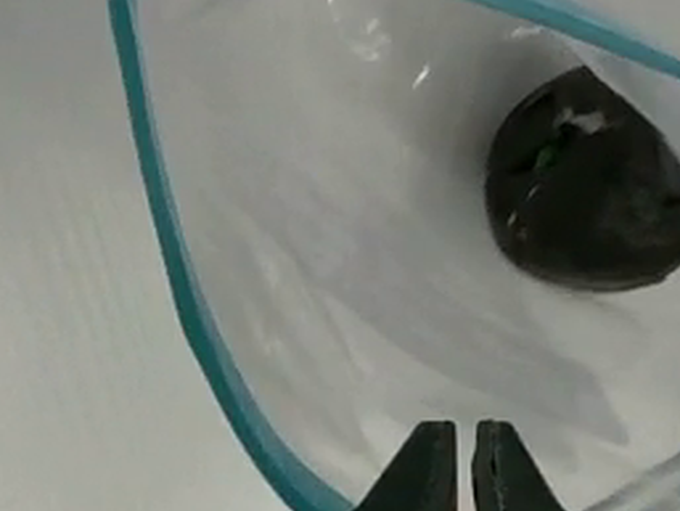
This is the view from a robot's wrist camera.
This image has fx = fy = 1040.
(1) How far does the camera sit from the surface at 14,430?
Options: 36.0 cm | 17.1 cm | 52.2 cm | 24.8 cm
Solution: 24.8 cm
(2) From where this photo was taken, how far away is the surface at 451,308?
Options: 51.0 cm | 29.8 cm
Solution: 29.8 cm
(3) What depth would a depth sensor at the camera report for the surface at 665,477?
Options: 7.9 cm | 13.1 cm | 22.0 cm | 36.8 cm
Solution: 36.8 cm
